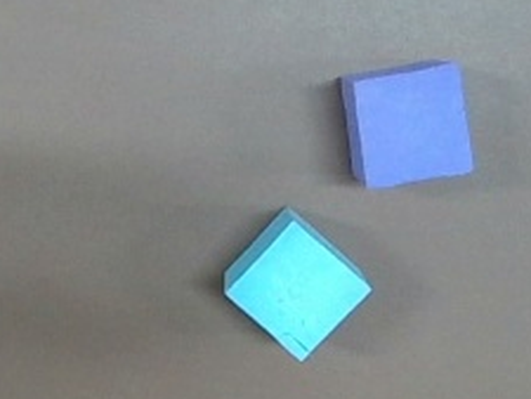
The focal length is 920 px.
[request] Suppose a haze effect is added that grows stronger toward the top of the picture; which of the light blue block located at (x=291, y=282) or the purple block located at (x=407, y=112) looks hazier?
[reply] The purple block.
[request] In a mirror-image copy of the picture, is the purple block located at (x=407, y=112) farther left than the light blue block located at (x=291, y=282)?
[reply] Yes.
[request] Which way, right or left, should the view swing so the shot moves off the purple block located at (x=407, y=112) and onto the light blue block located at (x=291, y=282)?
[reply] Left.
